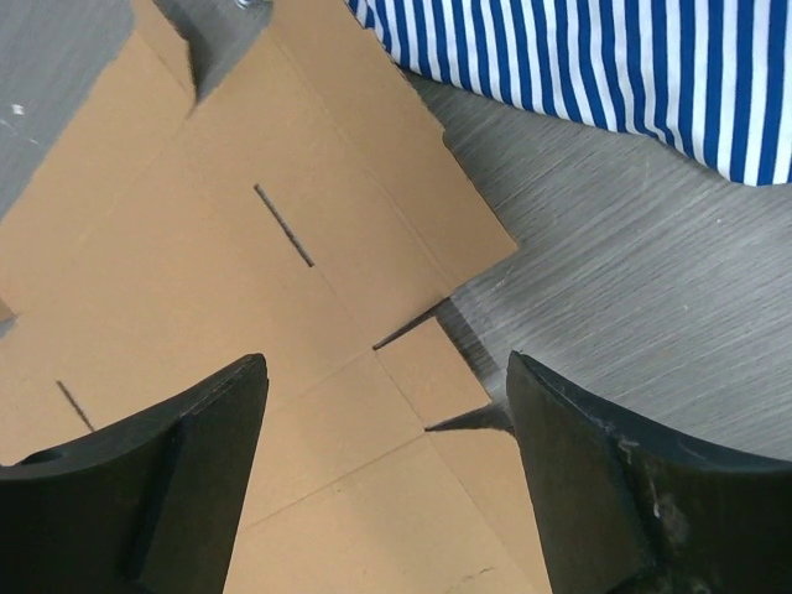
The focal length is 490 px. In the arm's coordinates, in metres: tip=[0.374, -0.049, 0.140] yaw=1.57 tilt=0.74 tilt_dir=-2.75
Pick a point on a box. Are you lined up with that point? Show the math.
Box: pixel (285, 217)
Spot straight below the gripper: (463, 291)
Offset right in the picture ≈ -0.107 m
Offset up in the picture ≈ 0.041 m
Picture right, in the arm's axes = (cos(yaw), sin(yaw)) = (cos(1.57), sin(1.57)) = (0.001, 1.000)
Picture up, in the arm's axes = (-sin(yaw), cos(yaw)) = (-1.000, 0.001)
Move = offset right × picture right + offset up × picture up = -0.107 × (0.001, 1.000) + 0.041 × (-1.000, 0.001) = (-0.041, -0.107) m
New position = tip + move = (0.374, -0.049) + (-0.041, -0.107) = (0.333, -0.156) m
Length of the move = √((-0.041)² + (-0.107)²) = 0.115 m
Lined up (within 0.02 m)? 0.115 ≥ 0.02, so no
